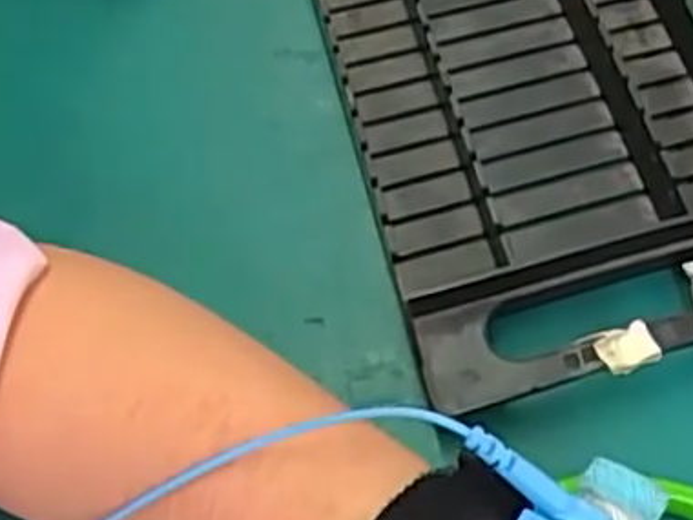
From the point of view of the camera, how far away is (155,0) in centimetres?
48.5

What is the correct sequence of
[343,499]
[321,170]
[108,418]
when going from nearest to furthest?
[343,499] < [108,418] < [321,170]

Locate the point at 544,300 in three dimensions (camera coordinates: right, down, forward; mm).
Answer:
(67, 14, 365)

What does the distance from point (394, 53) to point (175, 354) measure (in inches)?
7.43

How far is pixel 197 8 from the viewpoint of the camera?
0.475 metres

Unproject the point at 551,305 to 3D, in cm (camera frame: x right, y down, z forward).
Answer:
(7.1, 1.6, 37.1)

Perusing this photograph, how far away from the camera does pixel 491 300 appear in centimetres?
35.5

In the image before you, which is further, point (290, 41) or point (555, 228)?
point (290, 41)

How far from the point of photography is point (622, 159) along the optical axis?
395 mm

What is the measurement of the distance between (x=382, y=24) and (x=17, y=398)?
226mm

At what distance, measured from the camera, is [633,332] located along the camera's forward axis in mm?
339

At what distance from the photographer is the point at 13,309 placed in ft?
0.998

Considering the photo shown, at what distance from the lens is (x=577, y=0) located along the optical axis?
421 millimetres

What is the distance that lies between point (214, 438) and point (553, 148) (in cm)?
19.0

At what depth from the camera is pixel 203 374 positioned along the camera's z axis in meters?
0.287

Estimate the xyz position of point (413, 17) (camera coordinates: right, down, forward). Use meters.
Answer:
(0.027, -0.100, 0.441)

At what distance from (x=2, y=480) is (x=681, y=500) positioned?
0.192 m

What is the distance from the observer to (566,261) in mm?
348

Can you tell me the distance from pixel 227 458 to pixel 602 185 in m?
0.188

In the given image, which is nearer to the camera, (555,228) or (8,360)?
(8,360)

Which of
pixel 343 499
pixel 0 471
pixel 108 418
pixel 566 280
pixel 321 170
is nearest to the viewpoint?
pixel 343 499

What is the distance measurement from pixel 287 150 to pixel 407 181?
0.056 meters

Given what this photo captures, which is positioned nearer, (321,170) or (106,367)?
(106,367)
